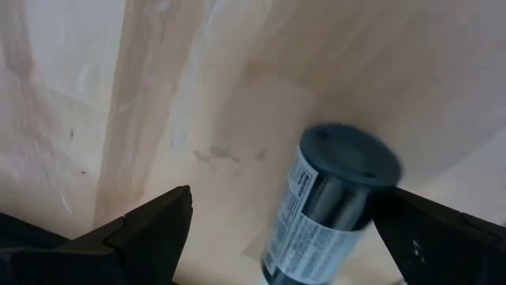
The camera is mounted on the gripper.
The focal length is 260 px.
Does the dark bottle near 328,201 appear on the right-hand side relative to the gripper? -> yes
